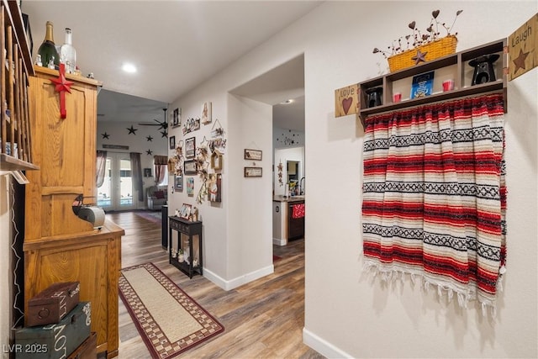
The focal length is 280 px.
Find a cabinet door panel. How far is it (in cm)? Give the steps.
Location: (60, 157)
Endpoints: (55, 234), (74, 81)
Size in the image = sqrt((74 - 55)^2 + (234 - 81)^2) = 154 px
Physical size: about 90.4 cm
Depth = focal length * physical size / size in the image = 280 * 90.4 / 154 = 164.4 cm
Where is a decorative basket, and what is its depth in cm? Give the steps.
Location: (427, 49)
Endpoints: (388, 65), (456, 41)
Size in the image = sqrt((456 - 388)^2 + (65 - 41)^2) = 72 px
Physical size: about 34.7 cm
Depth = focal length * physical size / size in the image = 280 * 34.7 / 72 = 134.9 cm
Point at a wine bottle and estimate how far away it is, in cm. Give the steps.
Location: (49, 47)
Endpoints: (48, 21), (49, 62)
Size in the image = sqrt((49 - 48)^2 + (62 - 21)^2) = 41 px
Physical size: about 25.7 cm
Depth = focal length * physical size / size in the image = 280 * 25.7 / 41 = 175.5 cm
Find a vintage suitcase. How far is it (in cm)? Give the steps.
Location: (53, 303)
Endpoints: (26, 321), (80, 286)
Size in the image = sqrt((80 - 26)^2 + (321 - 286)^2) = 64 px
Physical size: about 33.1 cm
Depth = focal length * physical size / size in the image = 280 * 33.1 / 64 = 144.8 cm
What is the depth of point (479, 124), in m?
1.237
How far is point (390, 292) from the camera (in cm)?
153.9
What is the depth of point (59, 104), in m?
1.631
